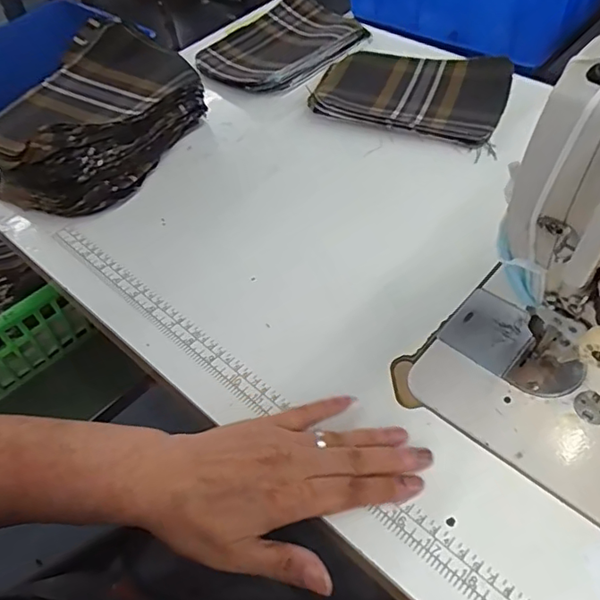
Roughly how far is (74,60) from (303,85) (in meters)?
0.25

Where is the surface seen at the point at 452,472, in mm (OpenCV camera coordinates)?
(100, 113, 347)

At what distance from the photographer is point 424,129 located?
1.859 ft

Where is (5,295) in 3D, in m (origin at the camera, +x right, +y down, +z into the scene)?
(-0.364, -0.005, 0.664)

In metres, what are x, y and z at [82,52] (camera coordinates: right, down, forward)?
(-0.230, -0.262, 0.571)

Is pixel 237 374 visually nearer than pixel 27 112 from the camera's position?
Yes

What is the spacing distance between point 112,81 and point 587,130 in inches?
18.42

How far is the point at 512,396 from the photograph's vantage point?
1.244ft

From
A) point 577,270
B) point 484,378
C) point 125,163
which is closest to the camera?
point 577,270

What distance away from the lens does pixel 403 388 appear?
389 mm

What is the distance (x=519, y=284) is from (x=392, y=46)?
51.5 cm

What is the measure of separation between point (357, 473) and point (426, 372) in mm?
104

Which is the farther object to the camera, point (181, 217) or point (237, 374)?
point (181, 217)

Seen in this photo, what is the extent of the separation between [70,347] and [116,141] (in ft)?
1.21

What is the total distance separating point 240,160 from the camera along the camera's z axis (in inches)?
22.09

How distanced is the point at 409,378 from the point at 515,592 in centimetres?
14.8

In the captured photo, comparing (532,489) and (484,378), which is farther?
(484,378)

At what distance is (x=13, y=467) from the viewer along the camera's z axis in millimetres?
313

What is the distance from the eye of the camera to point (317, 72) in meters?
0.65

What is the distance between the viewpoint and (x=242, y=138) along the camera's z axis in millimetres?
588

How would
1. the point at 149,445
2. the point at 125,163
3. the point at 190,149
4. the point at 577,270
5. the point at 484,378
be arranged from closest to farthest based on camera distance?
the point at 577,270 → the point at 149,445 → the point at 484,378 → the point at 125,163 → the point at 190,149

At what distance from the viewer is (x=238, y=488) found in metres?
0.31

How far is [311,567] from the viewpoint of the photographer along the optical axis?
0.29 meters
